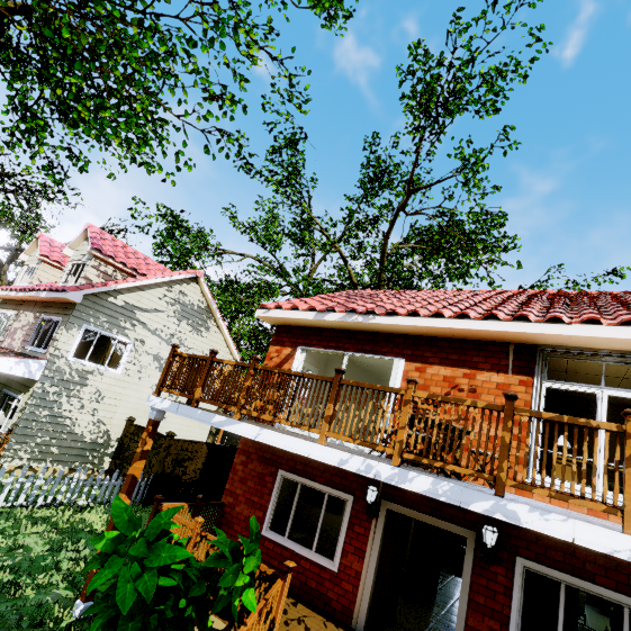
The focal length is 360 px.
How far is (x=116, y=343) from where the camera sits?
48.9 feet

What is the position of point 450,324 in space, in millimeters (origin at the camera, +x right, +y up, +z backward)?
(2672, -195, -6988)

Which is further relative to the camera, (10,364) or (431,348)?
(10,364)

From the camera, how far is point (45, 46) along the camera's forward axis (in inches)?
311

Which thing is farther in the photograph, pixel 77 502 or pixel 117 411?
pixel 117 411

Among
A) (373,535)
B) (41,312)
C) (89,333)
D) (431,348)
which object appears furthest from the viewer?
(41,312)

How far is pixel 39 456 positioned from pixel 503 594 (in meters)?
14.5

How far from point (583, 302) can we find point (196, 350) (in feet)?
51.0

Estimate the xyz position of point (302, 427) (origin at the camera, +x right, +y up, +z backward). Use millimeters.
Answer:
(-185, -1638, -5152)

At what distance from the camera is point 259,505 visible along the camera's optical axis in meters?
8.32

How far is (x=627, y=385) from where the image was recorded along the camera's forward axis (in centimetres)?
759

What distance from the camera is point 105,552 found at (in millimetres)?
4449

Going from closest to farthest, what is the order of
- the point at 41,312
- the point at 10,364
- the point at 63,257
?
the point at 10,364
the point at 41,312
the point at 63,257

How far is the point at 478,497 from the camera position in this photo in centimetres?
362

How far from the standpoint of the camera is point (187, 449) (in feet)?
45.8

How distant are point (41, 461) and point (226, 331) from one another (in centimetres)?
896

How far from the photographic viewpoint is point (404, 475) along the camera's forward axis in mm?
4094

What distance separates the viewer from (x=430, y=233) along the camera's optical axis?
20.1 metres

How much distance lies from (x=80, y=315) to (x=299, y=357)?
9289 millimetres

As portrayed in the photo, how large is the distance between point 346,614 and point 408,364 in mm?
4879

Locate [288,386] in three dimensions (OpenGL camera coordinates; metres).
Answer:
(-0.41, -1.12, -5.60)

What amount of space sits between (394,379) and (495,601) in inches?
160

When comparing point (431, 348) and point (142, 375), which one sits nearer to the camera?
point (431, 348)
